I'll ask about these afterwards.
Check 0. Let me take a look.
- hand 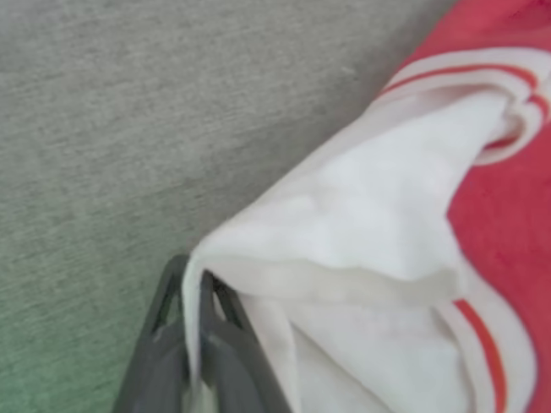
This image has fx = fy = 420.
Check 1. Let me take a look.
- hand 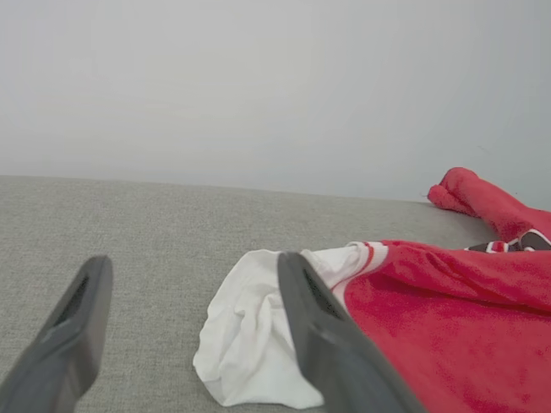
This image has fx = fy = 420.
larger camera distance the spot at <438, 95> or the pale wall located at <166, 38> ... the spot at <438, 95>
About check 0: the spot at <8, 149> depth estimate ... 9.9cm
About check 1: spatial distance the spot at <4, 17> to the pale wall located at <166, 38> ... 20.0cm
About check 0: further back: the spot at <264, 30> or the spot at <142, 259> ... the spot at <264, 30>
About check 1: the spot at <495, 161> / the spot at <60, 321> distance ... 71.5cm
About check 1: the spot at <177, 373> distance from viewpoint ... 23.2cm
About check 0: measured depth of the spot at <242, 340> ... 7.4cm
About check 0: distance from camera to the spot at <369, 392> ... 11.4cm
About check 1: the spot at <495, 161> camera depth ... 68.4cm
